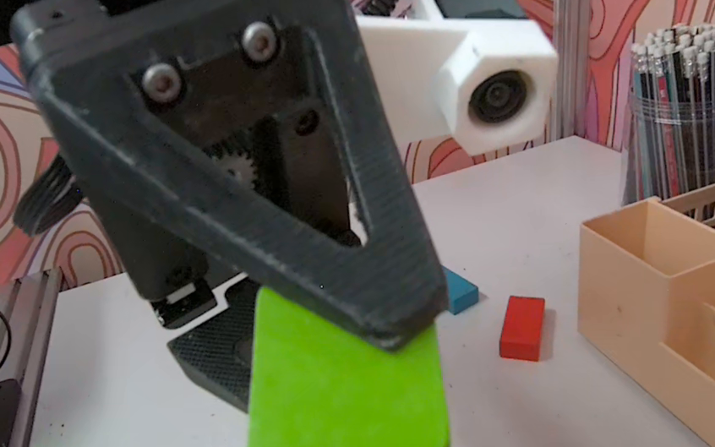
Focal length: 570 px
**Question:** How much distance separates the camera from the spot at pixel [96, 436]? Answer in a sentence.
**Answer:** The spot at pixel [96, 436] has a depth from the camera of 42.1 cm.

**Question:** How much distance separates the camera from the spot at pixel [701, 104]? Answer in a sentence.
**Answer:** The spot at pixel [701, 104] has a depth from the camera of 41.8 cm.

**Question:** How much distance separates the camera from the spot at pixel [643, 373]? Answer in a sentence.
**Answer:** The spot at pixel [643, 373] has a depth from the camera of 36.5 cm.

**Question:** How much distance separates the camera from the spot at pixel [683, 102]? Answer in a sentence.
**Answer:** The spot at pixel [683, 102] has a depth from the camera of 42.1 cm.

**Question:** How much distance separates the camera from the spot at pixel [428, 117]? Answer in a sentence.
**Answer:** The spot at pixel [428, 117] has a depth from the camera of 19.3 cm.

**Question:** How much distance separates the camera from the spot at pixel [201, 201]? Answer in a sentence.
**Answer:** The spot at pixel [201, 201] has a depth from the camera of 10.6 cm.

